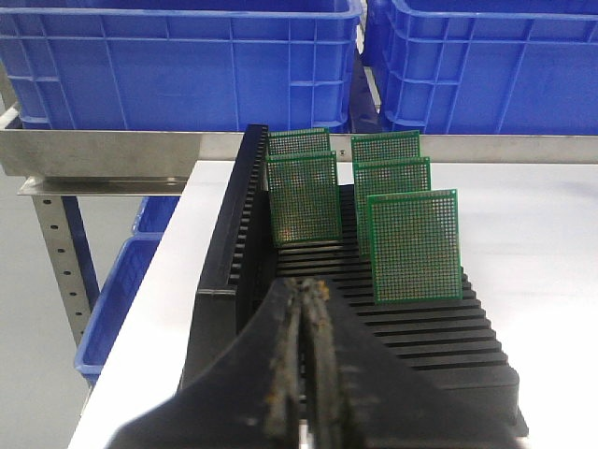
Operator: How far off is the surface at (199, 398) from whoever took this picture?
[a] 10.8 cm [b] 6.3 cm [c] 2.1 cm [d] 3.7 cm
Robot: b
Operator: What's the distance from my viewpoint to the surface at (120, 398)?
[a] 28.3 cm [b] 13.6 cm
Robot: a
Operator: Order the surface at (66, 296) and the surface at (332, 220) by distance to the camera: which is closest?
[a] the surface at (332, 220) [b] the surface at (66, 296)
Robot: a
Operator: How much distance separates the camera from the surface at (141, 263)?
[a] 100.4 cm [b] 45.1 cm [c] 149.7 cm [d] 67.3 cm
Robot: a
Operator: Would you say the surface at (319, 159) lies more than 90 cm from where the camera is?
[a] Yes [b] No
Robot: b
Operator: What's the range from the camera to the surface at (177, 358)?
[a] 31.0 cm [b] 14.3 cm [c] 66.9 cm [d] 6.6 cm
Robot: a
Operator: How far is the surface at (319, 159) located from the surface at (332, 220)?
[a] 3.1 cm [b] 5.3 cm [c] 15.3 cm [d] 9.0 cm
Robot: b
